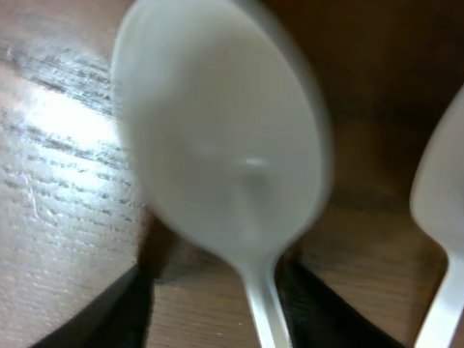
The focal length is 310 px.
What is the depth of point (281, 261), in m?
0.091
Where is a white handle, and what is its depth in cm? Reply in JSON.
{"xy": [438, 332], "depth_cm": 10.8}
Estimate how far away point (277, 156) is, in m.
0.069
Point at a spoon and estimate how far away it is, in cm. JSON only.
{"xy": [227, 135], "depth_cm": 6.6}
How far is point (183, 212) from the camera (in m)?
0.079
